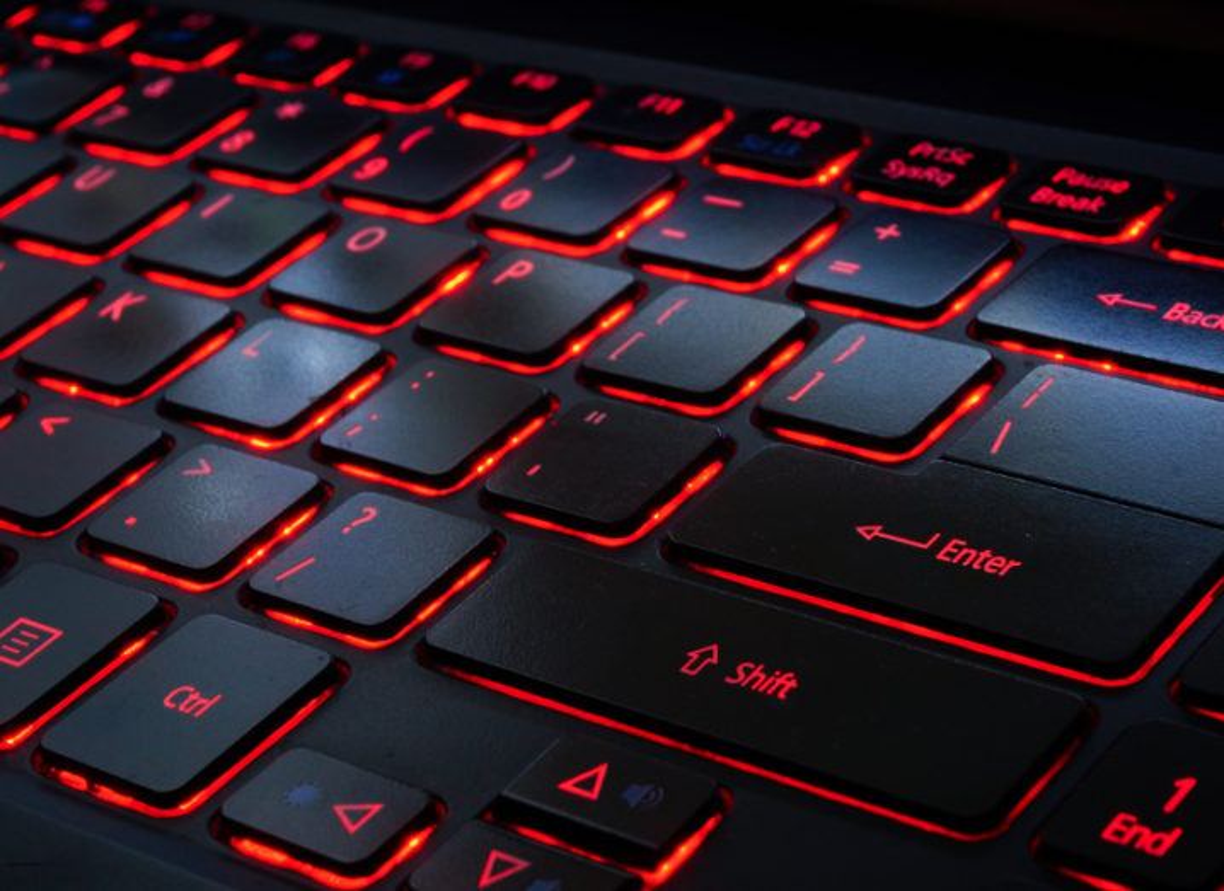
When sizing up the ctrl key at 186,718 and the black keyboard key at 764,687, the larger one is the black keyboard key.
